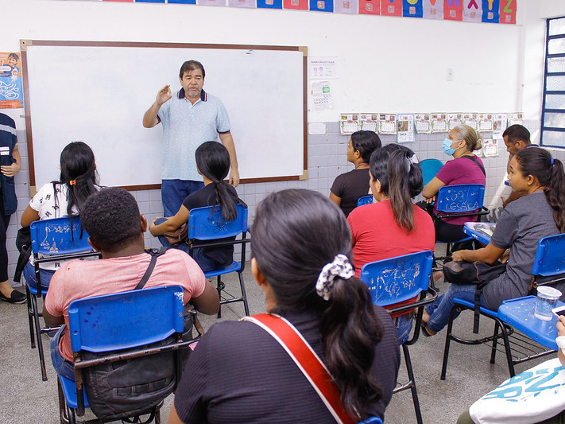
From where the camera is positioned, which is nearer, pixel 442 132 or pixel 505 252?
pixel 505 252

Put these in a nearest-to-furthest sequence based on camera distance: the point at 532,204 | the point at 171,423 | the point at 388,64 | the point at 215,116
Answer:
1. the point at 171,423
2. the point at 532,204
3. the point at 215,116
4. the point at 388,64

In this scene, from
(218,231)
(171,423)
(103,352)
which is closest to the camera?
(171,423)

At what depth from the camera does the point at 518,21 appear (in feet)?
19.3

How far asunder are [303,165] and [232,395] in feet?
13.7

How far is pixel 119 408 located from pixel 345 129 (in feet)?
12.8

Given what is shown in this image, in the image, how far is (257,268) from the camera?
3.56 feet

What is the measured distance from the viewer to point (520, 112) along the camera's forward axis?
6.05 meters

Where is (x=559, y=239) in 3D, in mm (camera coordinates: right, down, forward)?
(1311, 128, 2516)

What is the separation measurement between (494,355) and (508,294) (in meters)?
0.68

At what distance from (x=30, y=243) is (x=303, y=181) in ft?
8.84

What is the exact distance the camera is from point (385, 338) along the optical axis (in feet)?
3.82

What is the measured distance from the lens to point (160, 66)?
4.42m

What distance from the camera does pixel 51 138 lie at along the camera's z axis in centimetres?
420

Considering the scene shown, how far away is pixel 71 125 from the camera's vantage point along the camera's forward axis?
424 centimetres

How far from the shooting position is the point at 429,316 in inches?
120

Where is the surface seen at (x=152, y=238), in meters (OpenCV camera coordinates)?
(-1.16, 0.23, 4.72)

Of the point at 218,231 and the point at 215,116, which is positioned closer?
the point at 218,231

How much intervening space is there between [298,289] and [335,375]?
177 mm

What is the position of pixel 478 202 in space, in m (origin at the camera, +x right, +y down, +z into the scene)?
(1.53, -0.07, 4.14)

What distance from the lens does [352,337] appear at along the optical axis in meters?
1.01

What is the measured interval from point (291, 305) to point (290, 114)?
403cm

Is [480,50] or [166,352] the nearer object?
[166,352]
